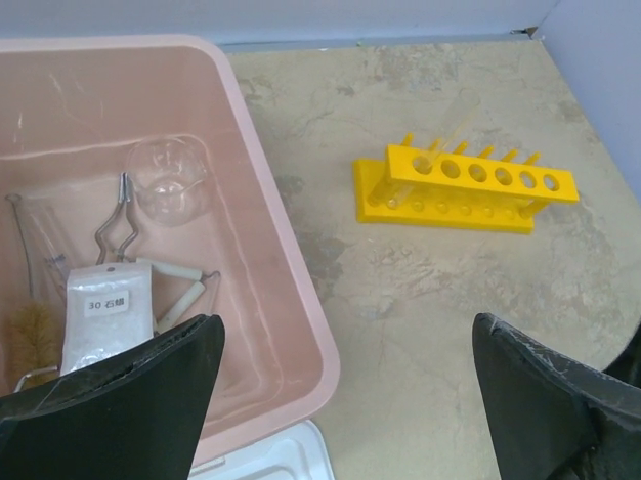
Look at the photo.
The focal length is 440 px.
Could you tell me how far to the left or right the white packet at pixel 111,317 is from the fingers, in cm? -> left 18.1 cm
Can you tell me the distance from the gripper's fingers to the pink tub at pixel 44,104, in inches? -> 12.6 in
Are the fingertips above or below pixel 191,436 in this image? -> above
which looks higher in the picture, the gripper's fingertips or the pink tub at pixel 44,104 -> the pink tub at pixel 44,104
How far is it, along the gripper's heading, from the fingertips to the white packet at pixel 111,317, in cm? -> 9.8 cm
